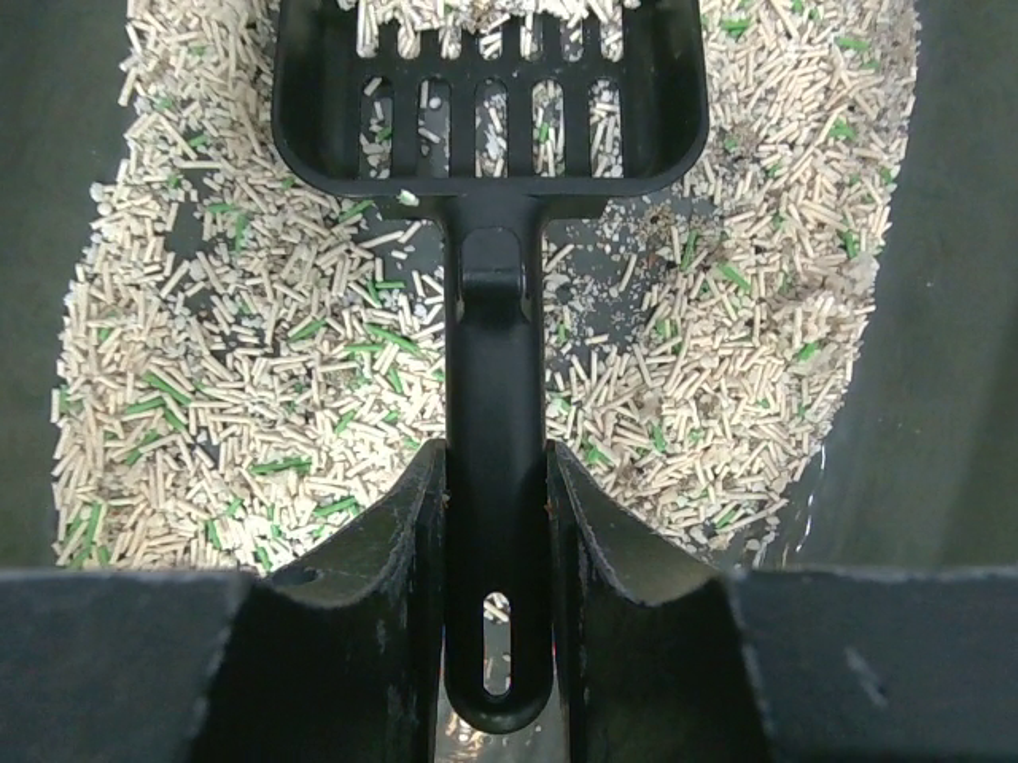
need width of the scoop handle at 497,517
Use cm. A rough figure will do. 2 centimetres, roughly.
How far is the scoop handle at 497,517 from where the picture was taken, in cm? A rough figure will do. Roughly 13 centimetres.
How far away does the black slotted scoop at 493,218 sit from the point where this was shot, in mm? 139 millimetres, roughly.
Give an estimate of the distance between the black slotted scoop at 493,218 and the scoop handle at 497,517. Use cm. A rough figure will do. Straight line: 7 centimetres.
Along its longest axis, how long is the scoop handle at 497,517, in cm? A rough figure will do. around 11 centimetres
